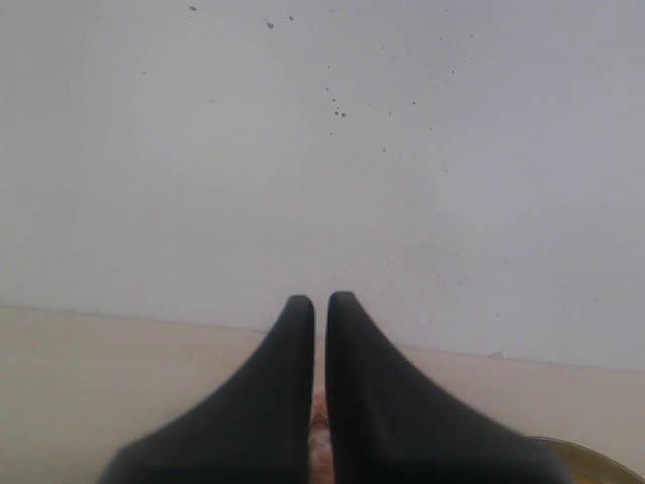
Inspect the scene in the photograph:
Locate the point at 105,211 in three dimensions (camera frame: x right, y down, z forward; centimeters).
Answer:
(-28.8, -1.1, 66.9)

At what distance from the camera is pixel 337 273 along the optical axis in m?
0.720

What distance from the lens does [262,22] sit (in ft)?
2.045

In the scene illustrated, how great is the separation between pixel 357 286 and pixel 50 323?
1.373 feet

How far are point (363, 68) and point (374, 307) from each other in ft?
1.117

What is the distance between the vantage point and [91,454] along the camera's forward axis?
0.446 meters

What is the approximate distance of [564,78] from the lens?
26.37 inches

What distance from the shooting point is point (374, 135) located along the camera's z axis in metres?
0.670

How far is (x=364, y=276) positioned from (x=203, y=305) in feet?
0.777

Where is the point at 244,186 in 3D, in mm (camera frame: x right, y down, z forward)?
(-104, -46, 674)

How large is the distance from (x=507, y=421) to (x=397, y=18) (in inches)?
20.17

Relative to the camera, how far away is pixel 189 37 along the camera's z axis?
622 millimetres

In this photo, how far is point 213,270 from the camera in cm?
70.3

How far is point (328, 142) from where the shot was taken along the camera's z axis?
66.8 centimetres

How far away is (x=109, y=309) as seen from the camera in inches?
27.78

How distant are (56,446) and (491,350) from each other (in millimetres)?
596

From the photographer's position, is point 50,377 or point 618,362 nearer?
point 50,377

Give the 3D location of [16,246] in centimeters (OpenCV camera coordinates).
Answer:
(-40.8, 3.6, 67.2)

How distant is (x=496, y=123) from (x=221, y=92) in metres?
0.371
